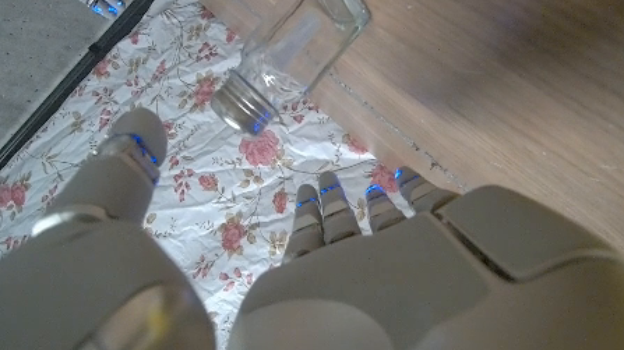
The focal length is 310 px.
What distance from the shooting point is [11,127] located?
2.916 ft

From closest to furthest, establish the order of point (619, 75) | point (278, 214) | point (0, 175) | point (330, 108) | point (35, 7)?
point (619, 75)
point (330, 108)
point (278, 214)
point (35, 7)
point (0, 175)

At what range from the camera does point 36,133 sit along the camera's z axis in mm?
856

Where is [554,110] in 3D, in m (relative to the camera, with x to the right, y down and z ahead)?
(0.102, -0.025, 0.123)

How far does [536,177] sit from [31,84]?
3.630ft

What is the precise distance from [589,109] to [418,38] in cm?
8.2

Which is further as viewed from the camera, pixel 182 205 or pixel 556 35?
pixel 182 205

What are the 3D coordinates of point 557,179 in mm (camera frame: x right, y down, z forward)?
(135, 2, 161)

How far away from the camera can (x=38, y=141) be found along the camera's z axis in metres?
0.848

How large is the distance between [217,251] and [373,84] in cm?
49.6

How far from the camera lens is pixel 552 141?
0.140 metres

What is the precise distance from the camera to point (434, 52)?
0.516ft

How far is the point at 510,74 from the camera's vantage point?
12.7cm

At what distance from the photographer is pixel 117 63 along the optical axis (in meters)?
0.816

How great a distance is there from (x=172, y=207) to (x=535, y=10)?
2.318 feet

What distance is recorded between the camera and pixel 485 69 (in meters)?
0.137

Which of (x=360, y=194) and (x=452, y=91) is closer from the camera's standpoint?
(x=452, y=91)

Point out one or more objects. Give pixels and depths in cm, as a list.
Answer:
- shaker (292, 45): 17.0 cm
